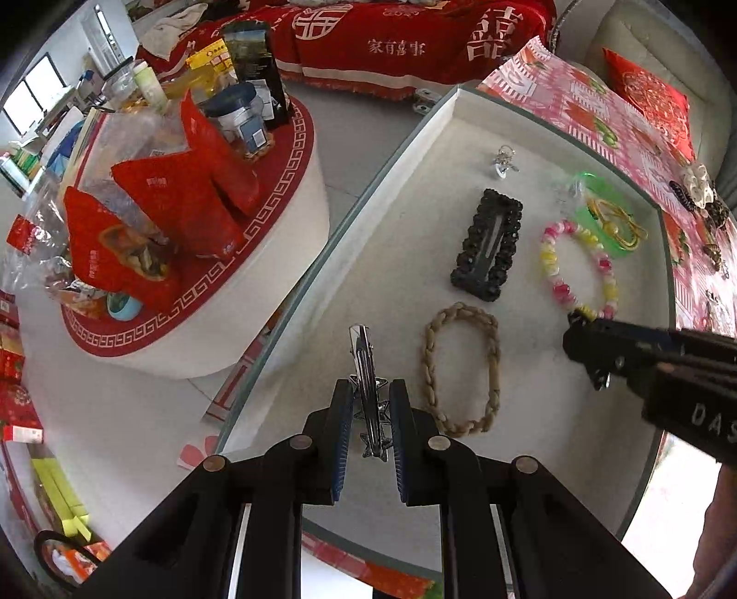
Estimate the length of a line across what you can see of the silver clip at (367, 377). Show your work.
Physical size ≈ 6.3 cm
Endpoints: (360, 324), (380, 458)
Size in the image = √((380 - 360)² + (458 - 324)²) = 135 px
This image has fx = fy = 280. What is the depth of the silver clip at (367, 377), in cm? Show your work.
Distance = focal length × physical size / size in the image = 280 × 6.3 / 135 = 13.1 cm
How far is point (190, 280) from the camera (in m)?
0.37
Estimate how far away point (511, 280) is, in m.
0.14
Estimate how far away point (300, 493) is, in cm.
6.3
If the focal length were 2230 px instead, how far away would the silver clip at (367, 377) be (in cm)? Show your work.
Distance = focal length × physical size / size in the image = 2230 × 6.3 / 135 = 104.1 cm
